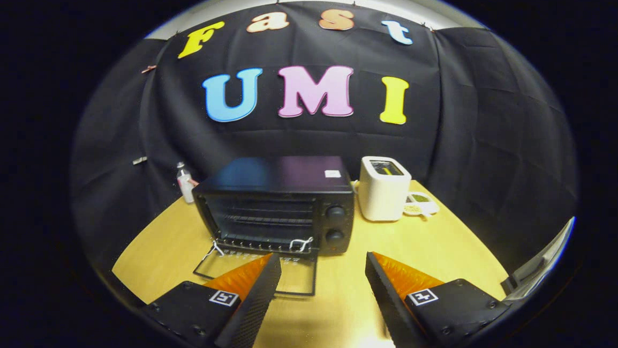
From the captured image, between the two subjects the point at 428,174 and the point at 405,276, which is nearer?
the point at 405,276

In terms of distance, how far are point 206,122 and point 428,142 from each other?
48.97 inches

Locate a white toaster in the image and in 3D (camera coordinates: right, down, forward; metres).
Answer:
(384, 189), at (0.201, 0.045, 0.433)

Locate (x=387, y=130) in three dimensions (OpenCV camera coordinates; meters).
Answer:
(0.403, -0.267, 0.827)

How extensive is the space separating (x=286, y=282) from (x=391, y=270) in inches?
11.17

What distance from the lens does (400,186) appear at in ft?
1.38

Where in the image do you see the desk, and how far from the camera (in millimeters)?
[344,306], 223 millimeters

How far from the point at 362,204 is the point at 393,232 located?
0.14 metres

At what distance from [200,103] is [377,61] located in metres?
0.95

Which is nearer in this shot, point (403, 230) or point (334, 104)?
point (403, 230)

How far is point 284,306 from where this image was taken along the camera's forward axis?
0.761ft

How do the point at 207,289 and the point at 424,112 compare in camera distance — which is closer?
the point at 207,289

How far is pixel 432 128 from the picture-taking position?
82.0cm

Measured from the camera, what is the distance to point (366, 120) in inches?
31.84

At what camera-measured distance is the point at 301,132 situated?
827 millimetres

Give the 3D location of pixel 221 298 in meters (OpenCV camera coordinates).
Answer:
(-0.047, 0.071, 0.058)

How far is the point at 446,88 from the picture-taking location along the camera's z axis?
2.228ft

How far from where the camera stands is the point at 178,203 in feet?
2.05

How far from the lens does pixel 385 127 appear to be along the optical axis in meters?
0.82

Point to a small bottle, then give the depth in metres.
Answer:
(184, 182), 0.565 metres

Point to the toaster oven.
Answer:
[279, 205]
